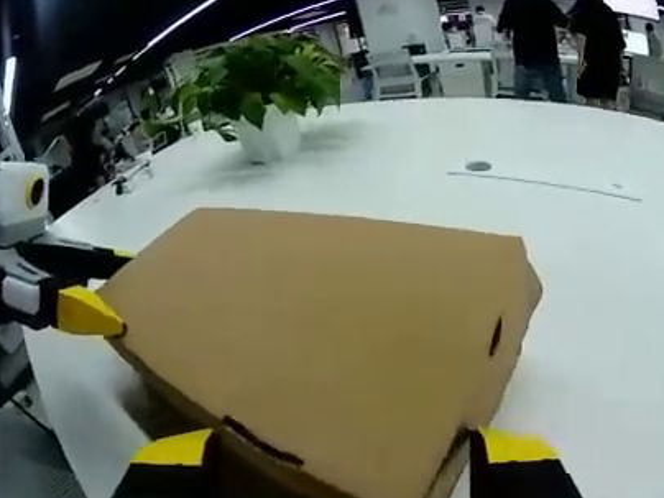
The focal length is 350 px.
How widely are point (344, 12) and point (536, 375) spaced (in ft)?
21.21

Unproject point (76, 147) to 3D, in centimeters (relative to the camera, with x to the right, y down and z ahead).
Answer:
(-420.9, -180.6, 442.1)

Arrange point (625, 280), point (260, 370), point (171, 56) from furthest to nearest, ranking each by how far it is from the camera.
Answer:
point (171, 56) → point (625, 280) → point (260, 370)

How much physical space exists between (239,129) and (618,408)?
79.8 cm

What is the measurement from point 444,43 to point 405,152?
5.38 m

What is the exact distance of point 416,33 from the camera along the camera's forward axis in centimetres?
464.9

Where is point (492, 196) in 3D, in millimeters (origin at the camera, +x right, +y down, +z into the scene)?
(201, -70, 402)

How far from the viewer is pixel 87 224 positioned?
89.1 cm

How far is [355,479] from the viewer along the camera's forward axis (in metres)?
0.09

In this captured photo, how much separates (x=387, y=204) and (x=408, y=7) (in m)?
5.68

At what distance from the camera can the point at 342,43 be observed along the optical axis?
210.32 inches

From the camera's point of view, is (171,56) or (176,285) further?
(171,56)

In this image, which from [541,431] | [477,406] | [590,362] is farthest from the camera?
[590,362]

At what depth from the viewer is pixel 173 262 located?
0.24 m

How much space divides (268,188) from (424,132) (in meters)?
0.35

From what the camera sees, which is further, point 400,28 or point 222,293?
point 400,28

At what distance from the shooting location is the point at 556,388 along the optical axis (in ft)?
0.58

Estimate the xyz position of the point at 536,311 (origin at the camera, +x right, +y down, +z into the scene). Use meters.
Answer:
(0.161, 0.046, 0.236)

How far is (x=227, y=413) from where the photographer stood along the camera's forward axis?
0.403ft

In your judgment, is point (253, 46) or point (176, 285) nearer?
point (176, 285)

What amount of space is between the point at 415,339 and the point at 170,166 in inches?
48.68

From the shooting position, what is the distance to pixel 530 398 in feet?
0.59

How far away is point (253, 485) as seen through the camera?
0.576ft
